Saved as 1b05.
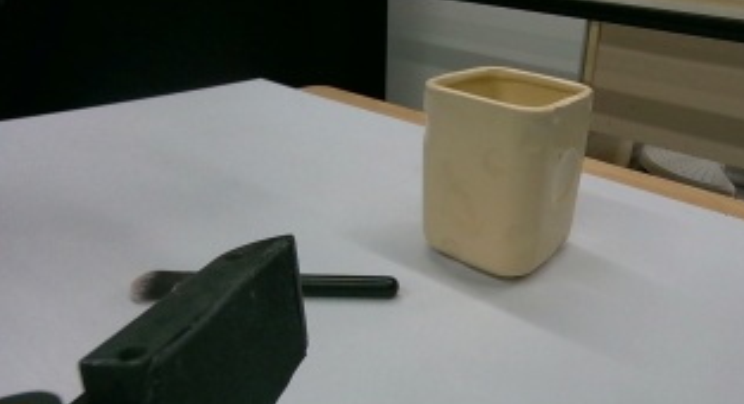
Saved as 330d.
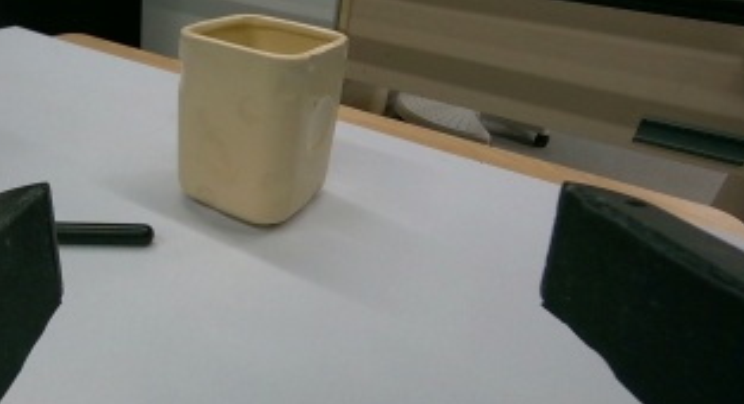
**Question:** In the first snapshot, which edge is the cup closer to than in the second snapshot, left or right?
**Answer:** right

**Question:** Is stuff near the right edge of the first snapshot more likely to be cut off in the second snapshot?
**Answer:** no

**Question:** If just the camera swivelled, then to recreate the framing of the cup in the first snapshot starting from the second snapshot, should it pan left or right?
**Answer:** left

